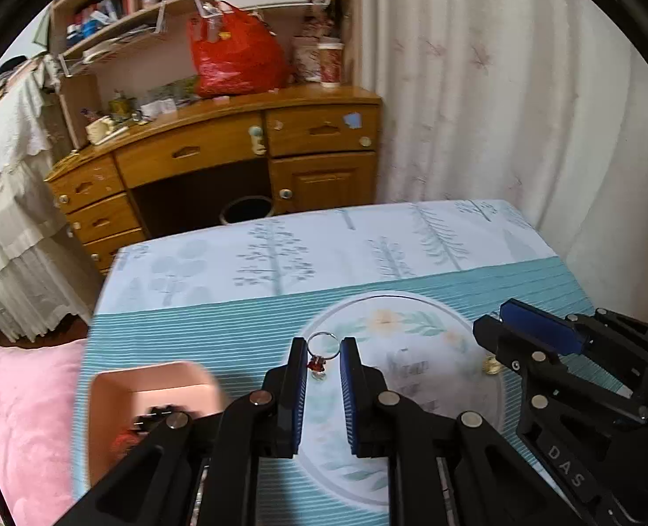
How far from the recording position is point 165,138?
2.089 ft

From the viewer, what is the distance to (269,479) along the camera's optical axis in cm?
14.9

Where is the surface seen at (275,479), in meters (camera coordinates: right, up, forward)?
(-0.035, -0.157, 0.150)

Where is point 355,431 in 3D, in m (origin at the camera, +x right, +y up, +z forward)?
(0.010, -0.050, 0.069)

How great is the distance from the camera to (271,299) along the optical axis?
0.267m

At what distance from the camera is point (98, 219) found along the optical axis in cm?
72.7

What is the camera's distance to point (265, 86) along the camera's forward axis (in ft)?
2.499

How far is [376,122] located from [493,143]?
40.1 centimetres

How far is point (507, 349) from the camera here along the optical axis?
0.353 feet

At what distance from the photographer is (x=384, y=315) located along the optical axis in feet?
0.828

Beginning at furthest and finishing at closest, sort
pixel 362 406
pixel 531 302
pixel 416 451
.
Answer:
1. pixel 531 302
2. pixel 362 406
3. pixel 416 451

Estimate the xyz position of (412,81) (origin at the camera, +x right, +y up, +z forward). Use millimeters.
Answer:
(221, 456, 541)

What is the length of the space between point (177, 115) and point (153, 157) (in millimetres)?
158

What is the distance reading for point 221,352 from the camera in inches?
8.86

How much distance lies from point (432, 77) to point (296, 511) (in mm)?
738

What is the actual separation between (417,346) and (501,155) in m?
0.443

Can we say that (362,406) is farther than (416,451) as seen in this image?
Yes

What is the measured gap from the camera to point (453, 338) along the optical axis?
9.10 inches

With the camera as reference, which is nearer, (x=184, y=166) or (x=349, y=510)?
(x=349, y=510)

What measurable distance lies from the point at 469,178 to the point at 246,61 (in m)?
0.719

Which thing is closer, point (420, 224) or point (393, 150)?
point (420, 224)

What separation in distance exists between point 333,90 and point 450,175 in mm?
515

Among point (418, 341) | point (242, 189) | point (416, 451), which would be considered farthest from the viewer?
point (242, 189)
